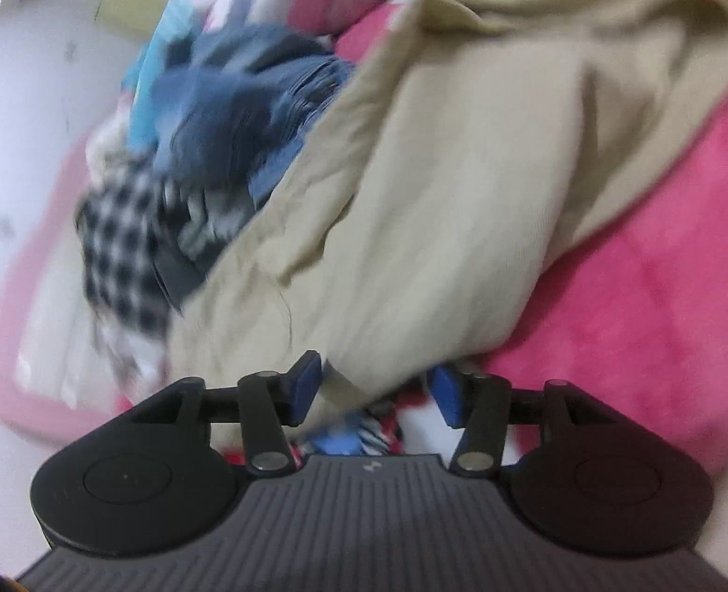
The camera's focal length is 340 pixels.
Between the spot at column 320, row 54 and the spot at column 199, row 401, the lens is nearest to the spot at column 199, row 401.
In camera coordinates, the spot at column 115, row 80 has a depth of 1314 mm.
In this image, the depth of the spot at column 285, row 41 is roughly 350 mm.
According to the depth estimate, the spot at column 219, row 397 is 81 mm from the camera.
